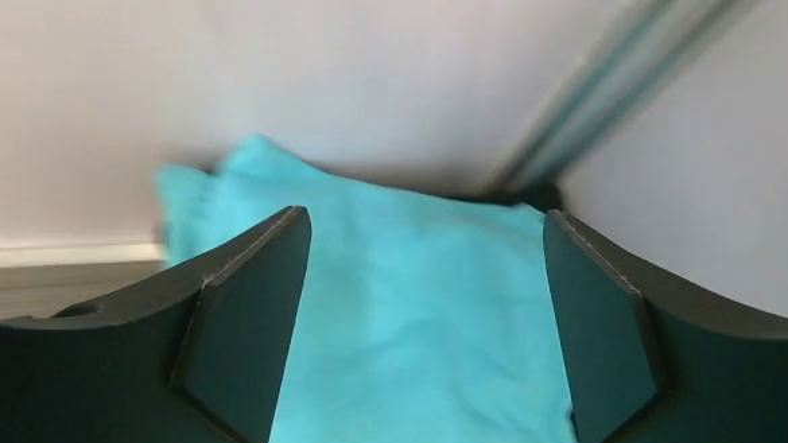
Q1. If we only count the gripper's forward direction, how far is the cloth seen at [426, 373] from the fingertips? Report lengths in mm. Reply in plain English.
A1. The forward distance from the fingertips along the approach axis to the cloth seen at [426, 373] is 17mm.

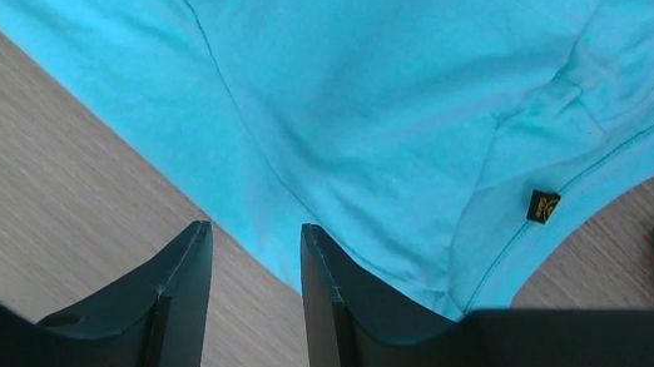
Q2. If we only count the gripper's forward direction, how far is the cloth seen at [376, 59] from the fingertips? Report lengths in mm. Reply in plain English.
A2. The forward distance from the fingertips along the approach axis to the cloth seen at [376, 59] is 121mm.

